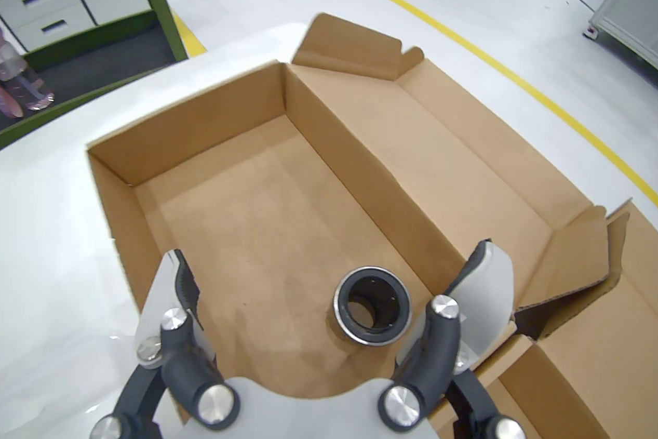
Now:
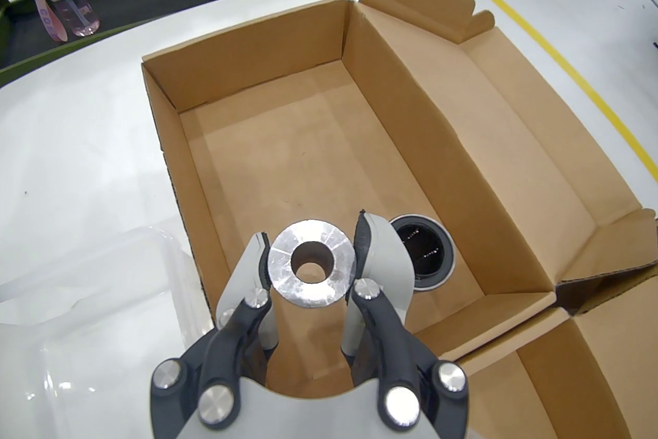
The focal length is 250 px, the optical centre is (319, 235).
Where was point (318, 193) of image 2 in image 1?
[278, 248]
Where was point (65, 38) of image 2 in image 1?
[20, 114]
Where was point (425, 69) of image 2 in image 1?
[361, 118]
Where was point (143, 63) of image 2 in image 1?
[87, 150]
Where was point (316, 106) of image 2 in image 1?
[267, 162]
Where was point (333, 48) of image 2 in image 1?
[275, 105]
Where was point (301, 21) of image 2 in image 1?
[240, 87]
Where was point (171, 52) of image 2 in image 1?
[114, 136]
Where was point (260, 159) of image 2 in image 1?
[218, 222]
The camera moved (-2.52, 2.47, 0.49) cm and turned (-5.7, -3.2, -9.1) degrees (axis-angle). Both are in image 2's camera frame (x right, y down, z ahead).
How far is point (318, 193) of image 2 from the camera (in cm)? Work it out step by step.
Same point in image 1: (278, 248)
Lens distortion: small
Corrected for the turn = (278, 248) rotated by (5.7, 3.2, 9.1) degrees = (293, 218)
Parallax in x = 293 - 318 = -25 px
Pixels from centre = 293 - 319 = -26 px
Depth = (focal length · move right - pixels from centre · move ahead) / parallax = (250 · (-2.52) - (-26) · 0.49) / (-25) = (-630 - (-12.74)) / (-25) = -617.26 / (-25) = 24.7 cm
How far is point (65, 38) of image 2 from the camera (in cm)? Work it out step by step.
Same point in image 1: (20, 114)
Lens distortion: too large to triangulate
Estimated depth ≈ 57.4 cm
